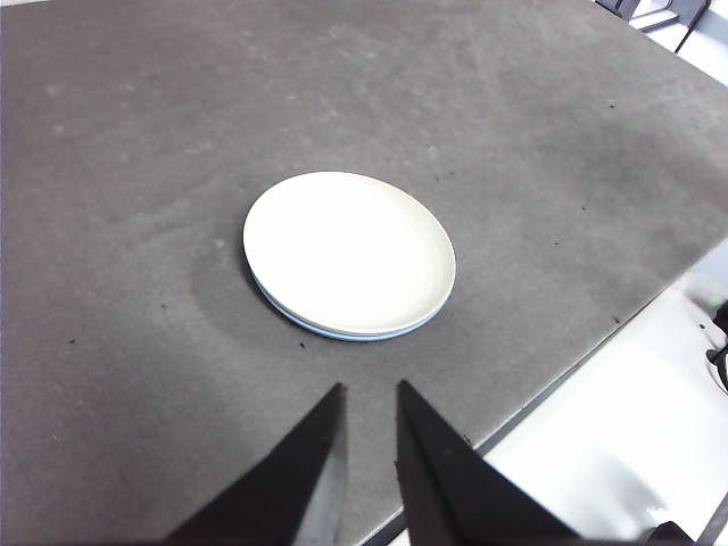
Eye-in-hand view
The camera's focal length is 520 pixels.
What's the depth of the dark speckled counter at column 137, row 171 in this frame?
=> 53.6 centimetres.
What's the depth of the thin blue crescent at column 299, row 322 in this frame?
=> 45.4 centimetres.
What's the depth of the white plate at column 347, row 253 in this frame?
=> 50.8 centimetres.
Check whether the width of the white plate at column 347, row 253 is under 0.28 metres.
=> Yes.
